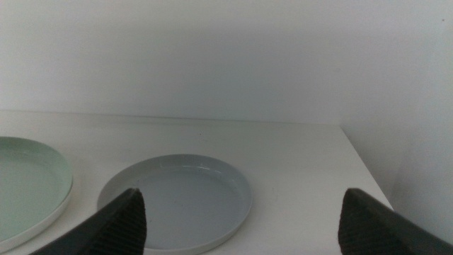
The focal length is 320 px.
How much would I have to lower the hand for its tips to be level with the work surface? 0.178 m.
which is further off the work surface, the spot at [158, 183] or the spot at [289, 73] The spot at [289, 73].
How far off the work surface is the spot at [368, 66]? 0.127 m.
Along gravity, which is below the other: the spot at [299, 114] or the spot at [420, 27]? The spot at [299, 114].
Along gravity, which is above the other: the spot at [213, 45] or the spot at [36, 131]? The spot at [213, 45].
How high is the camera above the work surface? 0.256 m.
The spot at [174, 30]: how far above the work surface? 0.175 m.
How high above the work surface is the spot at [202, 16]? 0.202 m.
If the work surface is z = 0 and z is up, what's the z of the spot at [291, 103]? 0.046 m.
